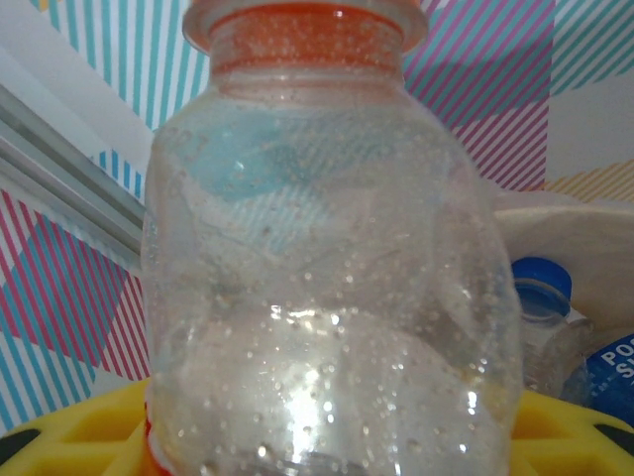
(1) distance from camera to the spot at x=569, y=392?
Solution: Looks like 0.169 m.
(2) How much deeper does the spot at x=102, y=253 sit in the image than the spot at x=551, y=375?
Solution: 0.154 m, approximately.
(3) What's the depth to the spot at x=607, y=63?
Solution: Close to 0.240 m.
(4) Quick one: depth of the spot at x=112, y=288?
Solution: Somewhere near 0.328 m.
